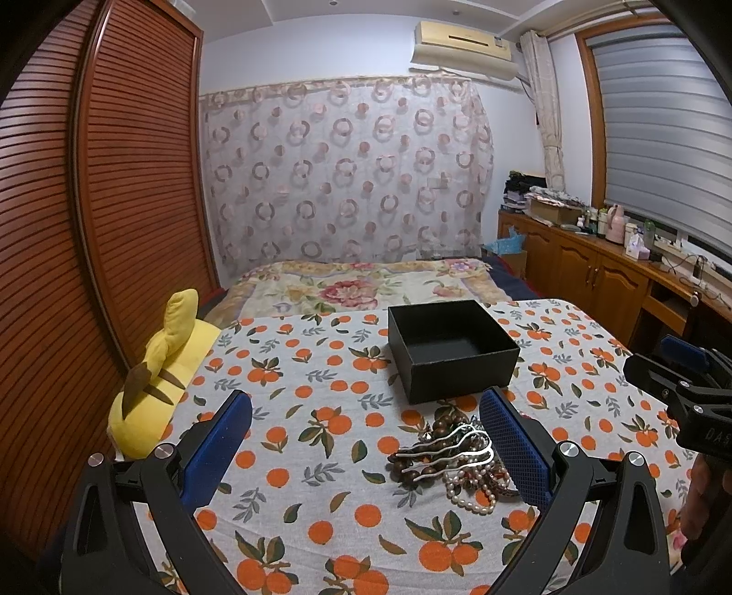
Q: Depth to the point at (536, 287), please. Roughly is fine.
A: 175 centimeters
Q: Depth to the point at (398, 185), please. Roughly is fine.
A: 201 centimeters
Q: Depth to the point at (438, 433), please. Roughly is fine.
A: 23 centimeters
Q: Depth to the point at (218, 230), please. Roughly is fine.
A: 201 centimeters
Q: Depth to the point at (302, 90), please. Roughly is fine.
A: 160 centimeters
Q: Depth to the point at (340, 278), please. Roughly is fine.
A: 141 centimeters
